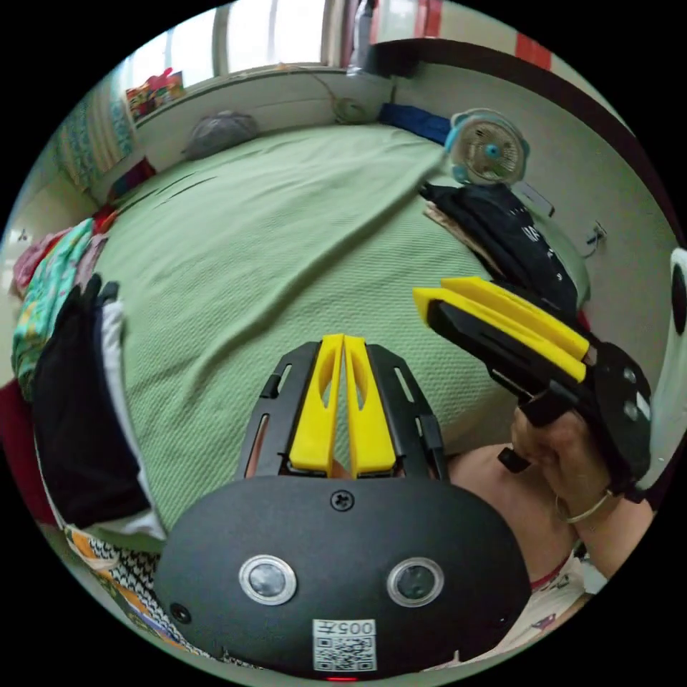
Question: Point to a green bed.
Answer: (286, 236)

